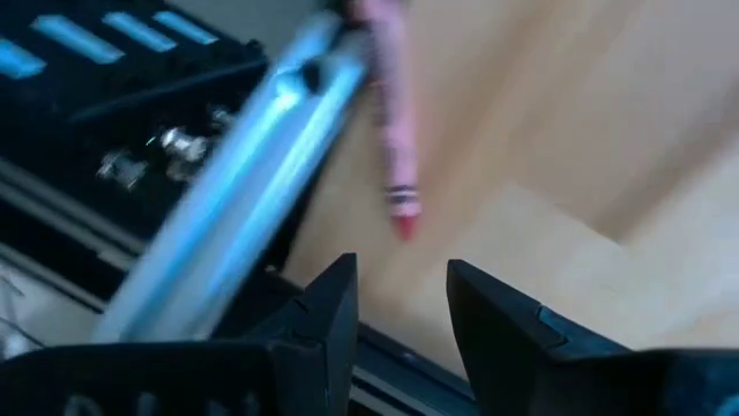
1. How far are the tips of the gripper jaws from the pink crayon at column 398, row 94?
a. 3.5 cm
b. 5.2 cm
b
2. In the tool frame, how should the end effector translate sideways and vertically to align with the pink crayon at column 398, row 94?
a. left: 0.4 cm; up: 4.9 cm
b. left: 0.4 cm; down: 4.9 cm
a
